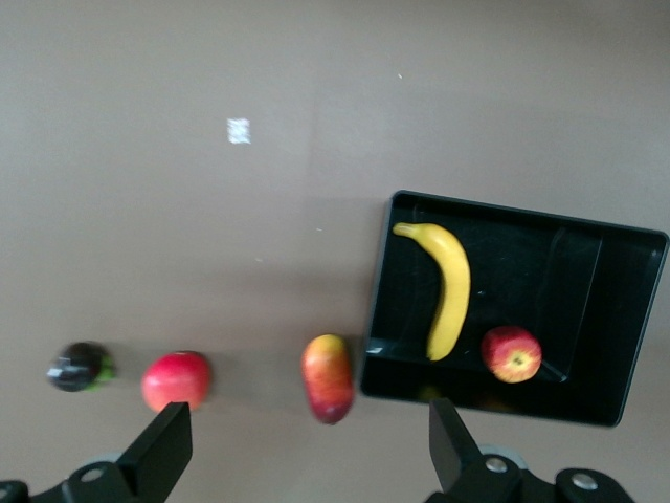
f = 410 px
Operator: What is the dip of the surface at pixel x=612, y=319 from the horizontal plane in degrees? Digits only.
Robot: 89
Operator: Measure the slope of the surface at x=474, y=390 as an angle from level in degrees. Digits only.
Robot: 87
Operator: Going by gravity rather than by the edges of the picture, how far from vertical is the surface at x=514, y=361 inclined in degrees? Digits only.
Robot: 82
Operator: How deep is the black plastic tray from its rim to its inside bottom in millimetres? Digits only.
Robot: 96
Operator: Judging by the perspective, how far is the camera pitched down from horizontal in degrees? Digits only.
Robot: 81
